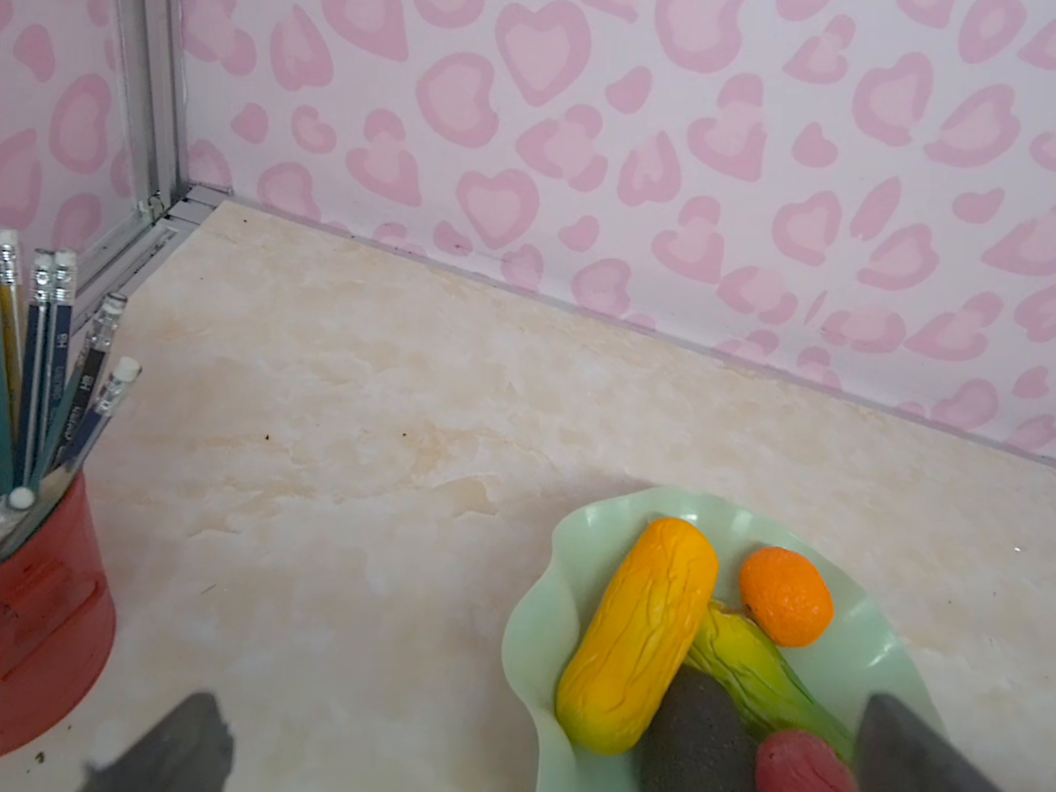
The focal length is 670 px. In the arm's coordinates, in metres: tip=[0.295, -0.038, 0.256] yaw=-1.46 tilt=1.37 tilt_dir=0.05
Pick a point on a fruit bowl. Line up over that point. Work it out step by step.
Fruit bowl: pixel (525, 653)
Spot straight below the gripper: below the image
Gap right in the image ~ 0.057 m
Gap up in the image ~ 0.121 m
Image right, in the arm's axes = (cos(yaw), sin(yaw)) = (cos(-1.46), sin(-1.46)) = (0.111, -0.994)
Image up, in the arm's axes = (-sin(yaw), cos(yaw)) = (0.994, 0.111)
Move = gap right * image right + gap up * image up = 0.057 * (0.111, -0.994) + 0.121 * (0.994, 0.111) = (0.127, -0.043) m
New position = tip + move = (0.295, -0.038) + (0.127, -0.043) = (0.422, -0.081) m
Distance to move = sqrt(0.127**2 + (-0.043)**2) = 0.134 m
Already lined up (within 0.02 m)? 0.134 >= 0.02, so no
